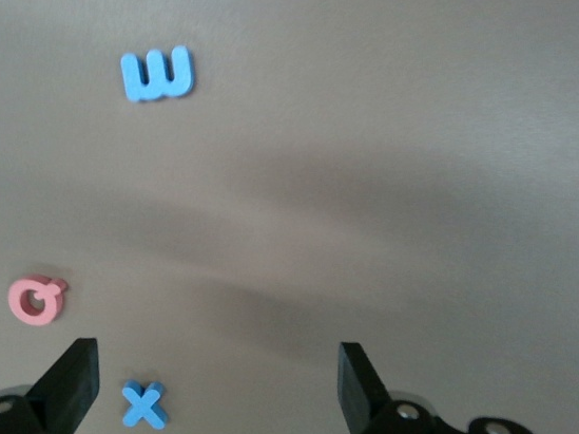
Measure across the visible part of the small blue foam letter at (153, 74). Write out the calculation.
Actual span ≈ 3.8 cm
Endpoints: (123, 79), (192, 69)
Span in the image = √((192 - 123)² + (79 - 69)²) = 70 px
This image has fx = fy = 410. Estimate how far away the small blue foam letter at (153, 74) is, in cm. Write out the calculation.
Distance = focal length × actual span / span in the image = 410 × 3.8 / 70 = 22.3 cm
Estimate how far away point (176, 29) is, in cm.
21.5
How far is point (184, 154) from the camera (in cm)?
23.2
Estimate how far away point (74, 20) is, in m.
0.22
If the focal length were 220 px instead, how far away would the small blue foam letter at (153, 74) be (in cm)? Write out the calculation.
Distance = focal length × actual span / span in the image = 220 × 3.8 / 70 = 11.9 cm
